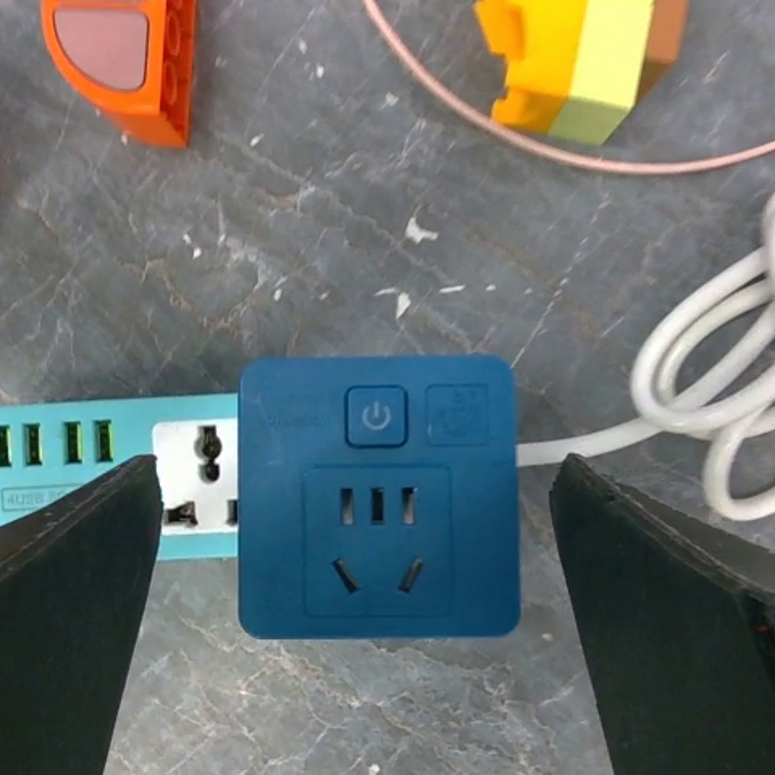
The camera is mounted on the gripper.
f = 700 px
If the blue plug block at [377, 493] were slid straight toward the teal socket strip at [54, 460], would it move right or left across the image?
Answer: left
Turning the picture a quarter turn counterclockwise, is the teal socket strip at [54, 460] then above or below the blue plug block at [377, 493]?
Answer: below
